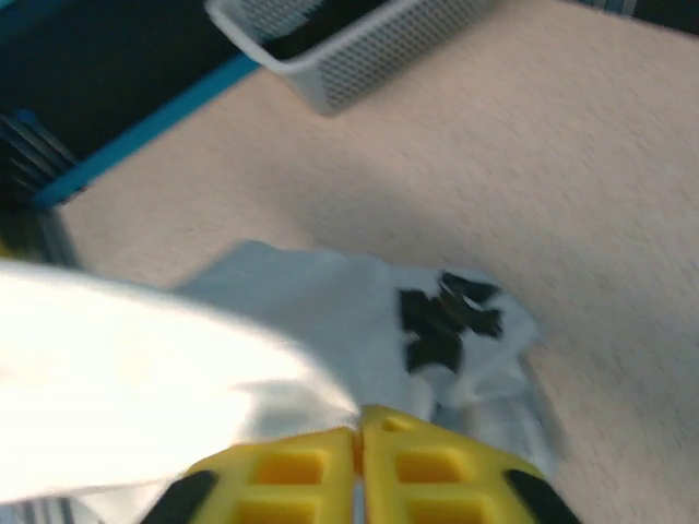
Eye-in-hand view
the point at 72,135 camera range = 25.2 inches
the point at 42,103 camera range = 23.4 inches
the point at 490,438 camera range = 10.6 inches
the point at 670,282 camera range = 13.4 inches
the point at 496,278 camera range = 15.0 inches
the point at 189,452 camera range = 3.3 inches
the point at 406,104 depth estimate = 20.8 inches
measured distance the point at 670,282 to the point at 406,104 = 13.4 inches
